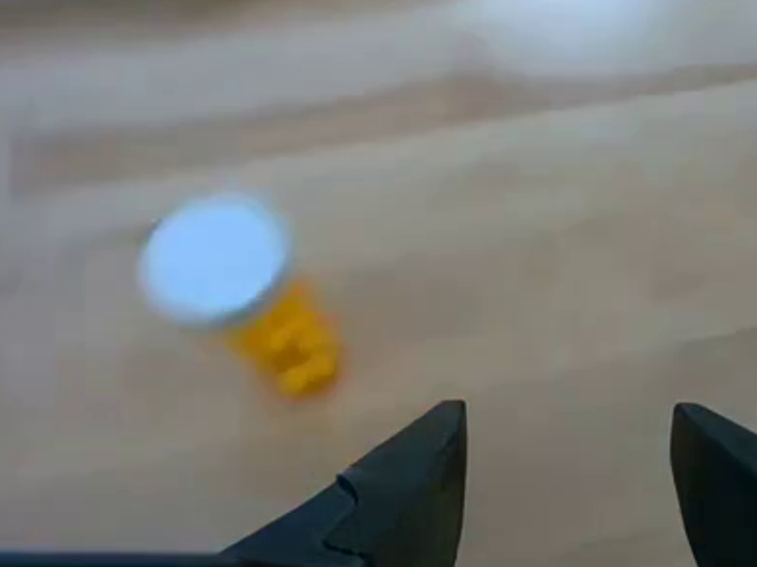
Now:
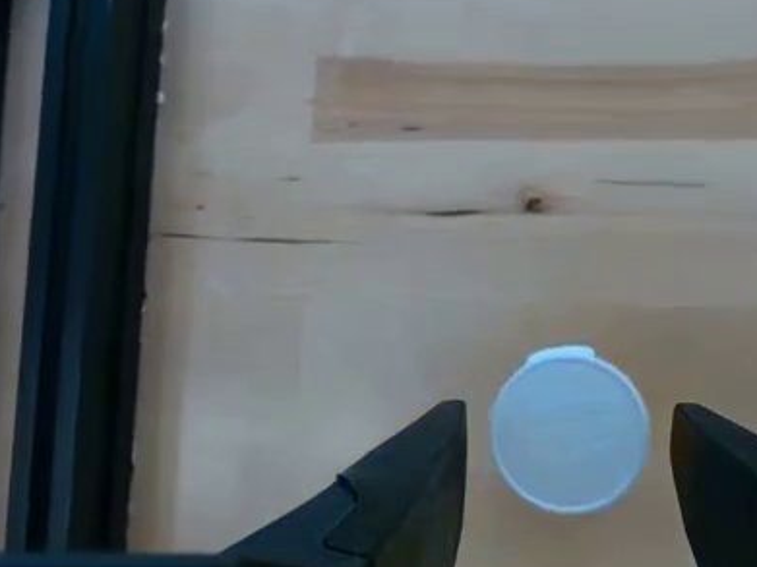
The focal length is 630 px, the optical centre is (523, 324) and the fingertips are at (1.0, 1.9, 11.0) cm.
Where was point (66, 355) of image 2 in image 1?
out of view
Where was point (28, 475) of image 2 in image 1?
out of view
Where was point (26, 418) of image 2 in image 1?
out of view
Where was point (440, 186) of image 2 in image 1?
[132, 211]
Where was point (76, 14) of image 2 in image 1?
out of view
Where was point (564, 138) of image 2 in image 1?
[236, 158]
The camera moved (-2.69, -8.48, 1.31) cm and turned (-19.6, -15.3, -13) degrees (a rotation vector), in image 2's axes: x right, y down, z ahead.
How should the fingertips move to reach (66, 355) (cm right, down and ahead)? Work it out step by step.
Match in image 1: out of view, so can't triangulate
Estimated depth ≈ 17.5 cm
Right of the camera ≈ -12.9 cm
Down from the camera ≈ 0.9 cm
Offset = (right, down, depth) - fingertips = (-12.9, 0.9, 17.5) - (1.0, 1.9, 11.0) = (-13.9, -1.0, 6.5) cm
Would the fingertips close on that exact spot? no
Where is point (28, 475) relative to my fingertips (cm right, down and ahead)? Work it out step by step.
Match in image 1: out of view, so can't triangulate
Estimated depth ≈ 17.5 cm
Right of the camera ≈ -14.0 cm
Down from the camera ≈ 4.2 cm
Offset = (right, down, depth) - fingertips = (-14.0, 4.2, 17.5) - (1.0, 1.9, 11.0) = (-15.0, 2.3, 6.5) cm
Would the fingertips close on that exact spot? no
